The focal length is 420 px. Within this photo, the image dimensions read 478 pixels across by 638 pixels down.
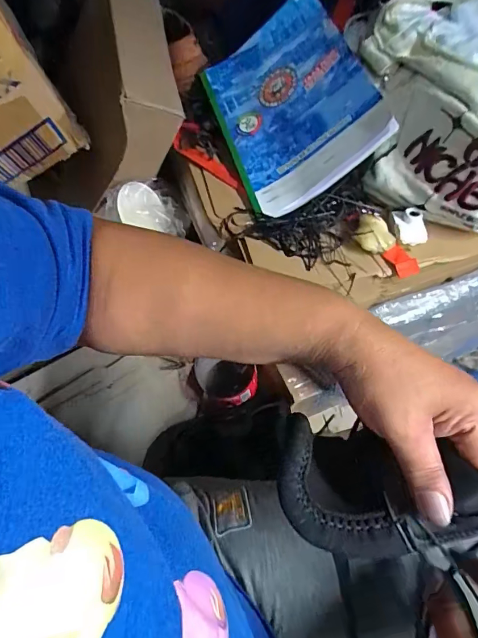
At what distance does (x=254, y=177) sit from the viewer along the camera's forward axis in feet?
1.57

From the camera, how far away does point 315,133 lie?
45.0 cm

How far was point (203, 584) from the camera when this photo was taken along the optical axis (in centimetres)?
22.8

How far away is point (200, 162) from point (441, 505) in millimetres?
440

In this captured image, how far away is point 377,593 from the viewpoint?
0.30 m

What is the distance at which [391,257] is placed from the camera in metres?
0.43

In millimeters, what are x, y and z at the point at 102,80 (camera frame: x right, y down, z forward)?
(-241, -421, 747)

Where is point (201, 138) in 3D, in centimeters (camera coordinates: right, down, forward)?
(-4.7, -22.5, 52.5)

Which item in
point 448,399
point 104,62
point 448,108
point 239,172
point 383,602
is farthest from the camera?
point 104,62

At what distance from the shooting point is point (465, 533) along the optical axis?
9.25 inches

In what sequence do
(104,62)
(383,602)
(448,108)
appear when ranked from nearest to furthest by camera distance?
1. (383,602)
2. (448,108)
3. (104,62)

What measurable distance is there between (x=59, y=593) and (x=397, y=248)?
40.1 cm

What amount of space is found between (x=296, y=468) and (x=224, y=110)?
1.484 feet

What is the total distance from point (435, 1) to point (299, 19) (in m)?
0.15

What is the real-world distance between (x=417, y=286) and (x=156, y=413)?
440mm

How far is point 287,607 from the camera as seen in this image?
0.30m

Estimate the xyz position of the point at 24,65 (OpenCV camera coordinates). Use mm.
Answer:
(-184, -218, 364)

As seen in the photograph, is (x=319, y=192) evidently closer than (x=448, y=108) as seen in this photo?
No

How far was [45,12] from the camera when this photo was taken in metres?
0.69

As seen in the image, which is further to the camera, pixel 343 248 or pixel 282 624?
pixel 343 248

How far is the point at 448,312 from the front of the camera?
46.1 cm

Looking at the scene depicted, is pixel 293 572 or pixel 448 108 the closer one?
pixel 293 572

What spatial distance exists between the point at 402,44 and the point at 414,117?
71 millimetres
